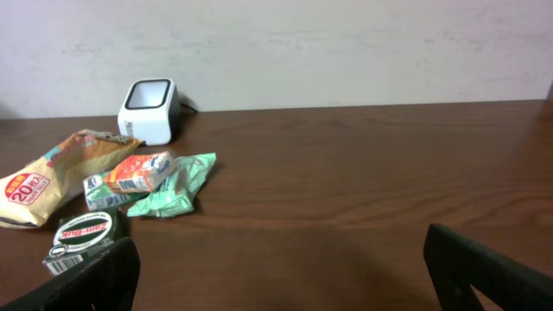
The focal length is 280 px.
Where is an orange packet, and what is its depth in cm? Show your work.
Position in the image: (138, 171)
Endpoints: (105, 178), (175, 169)
Apparent span = √((175 - 105)² + (178 - 169)²) = 71 px
True span ≈ 8.5 cm
Distance from the camera = focal length · true span / apparent span = 280 · 8.5 / 71 = 33.5 cm
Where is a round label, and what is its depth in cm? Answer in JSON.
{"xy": [85, 235], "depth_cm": 29.7}
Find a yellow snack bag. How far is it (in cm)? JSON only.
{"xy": [47, 176], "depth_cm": 32.9}
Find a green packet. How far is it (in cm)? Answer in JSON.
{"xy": [177, 187], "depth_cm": 33.9}
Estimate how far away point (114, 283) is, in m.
0.081
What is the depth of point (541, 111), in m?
0.549
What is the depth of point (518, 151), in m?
0.433
